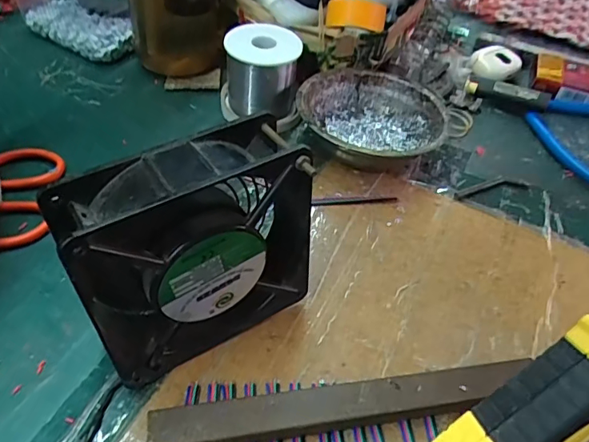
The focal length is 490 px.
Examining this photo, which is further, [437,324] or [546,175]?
[546,175]

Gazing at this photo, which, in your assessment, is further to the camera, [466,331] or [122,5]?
[122,5]

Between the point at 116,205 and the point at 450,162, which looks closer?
the point at 116,205

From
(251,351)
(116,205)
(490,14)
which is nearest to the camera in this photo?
(116,205)

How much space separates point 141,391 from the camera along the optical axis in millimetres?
274

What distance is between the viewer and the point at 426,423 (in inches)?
10.76

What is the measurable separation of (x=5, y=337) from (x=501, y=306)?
0.313 m

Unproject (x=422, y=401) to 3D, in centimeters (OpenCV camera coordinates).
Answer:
(6.9, 9.7, 26.5)

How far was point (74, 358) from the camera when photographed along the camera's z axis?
282mm

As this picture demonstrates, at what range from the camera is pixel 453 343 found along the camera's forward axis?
31.1 cm

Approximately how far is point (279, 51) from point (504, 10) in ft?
1.318

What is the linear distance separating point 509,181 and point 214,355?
0.963 feet

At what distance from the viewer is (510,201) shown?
41.1 centimetres

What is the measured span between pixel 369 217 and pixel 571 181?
193 millimetres

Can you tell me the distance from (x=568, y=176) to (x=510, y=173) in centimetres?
5.3

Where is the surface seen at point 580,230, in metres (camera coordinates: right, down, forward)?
(0.229, 0.007, 0.394)

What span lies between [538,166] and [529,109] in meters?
0.076

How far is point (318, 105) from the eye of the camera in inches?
17.55

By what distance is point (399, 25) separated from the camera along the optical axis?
48.2 cm

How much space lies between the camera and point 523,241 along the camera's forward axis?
1.237 feet

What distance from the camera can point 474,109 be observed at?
49.9 cm

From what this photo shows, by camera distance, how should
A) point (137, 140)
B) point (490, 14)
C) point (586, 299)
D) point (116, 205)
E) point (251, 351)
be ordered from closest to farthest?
point (116, 205) < point (251, 351) < point (586, 299) < point (137, 140) < point (490, 14)

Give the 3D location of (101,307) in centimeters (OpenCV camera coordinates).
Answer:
(-8.7, 3.9, 22.2)
